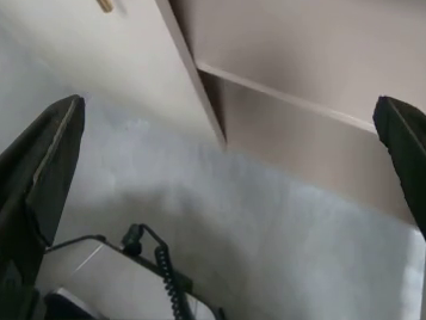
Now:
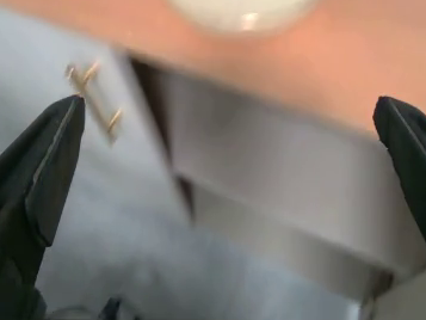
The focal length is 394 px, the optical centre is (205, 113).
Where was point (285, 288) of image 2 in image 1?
[334, 216]
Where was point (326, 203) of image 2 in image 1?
[399, 95]
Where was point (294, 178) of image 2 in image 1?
[354, 67]
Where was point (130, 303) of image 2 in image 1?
[154, 232]
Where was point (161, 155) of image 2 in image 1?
[179, 40]
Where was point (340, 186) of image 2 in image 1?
[418, 74]
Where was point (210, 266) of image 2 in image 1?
[246, 194]
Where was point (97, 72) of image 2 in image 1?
out of view
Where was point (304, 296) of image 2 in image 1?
[357, 225]
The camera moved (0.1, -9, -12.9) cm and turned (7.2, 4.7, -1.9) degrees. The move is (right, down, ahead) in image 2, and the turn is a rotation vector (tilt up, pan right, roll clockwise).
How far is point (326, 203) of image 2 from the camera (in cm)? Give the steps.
In image 1: (399, 95)
Lens distortion: small
With the camera's turn undone = (399, 95) rotated by (-7.2, -4.7, 1.9) degrees = (360, 150)
Shift in y = 150 - 203 = -53 px
Pixels from centre = 150 - 113 = 37 px
Depth = (focal length · move down - pixels from centre · move ahead) / shift = (394 · (-9) - 37 · (-12.9)) / (-53) = (-3546 - (-477.3)) / (-53) = -3068.7 / (-53) = 57.9 cm
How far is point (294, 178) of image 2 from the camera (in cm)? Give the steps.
In image 1: (354, 67)
Lens distortion: small
With the camera's turn undone = (354, 67) rotated by (-7.2, -4.7, 1.9) degrees = (318, 122)
Shift in y = 122 - 178 = -56 px
Pixels from centre = 122 - 113 = 9 px
Depth = (focal length · move down - pixels from centre · move ahead) / shift = (394 · (-9) - 9 · (-12.9)) / (-56) = (-3546 - (-116.1)) / (-56) = -3429.9 / (-56) = 61.2 cm
